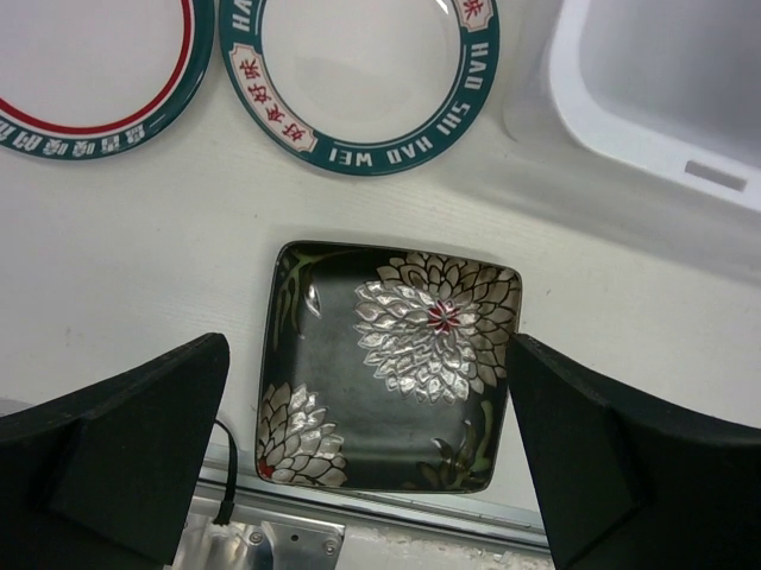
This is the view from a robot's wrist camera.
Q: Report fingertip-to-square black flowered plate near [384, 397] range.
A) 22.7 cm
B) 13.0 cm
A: A)
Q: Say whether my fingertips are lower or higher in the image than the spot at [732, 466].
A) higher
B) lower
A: A)
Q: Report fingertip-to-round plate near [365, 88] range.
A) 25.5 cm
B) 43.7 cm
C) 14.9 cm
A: A)
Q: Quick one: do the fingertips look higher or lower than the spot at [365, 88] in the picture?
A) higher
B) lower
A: B)
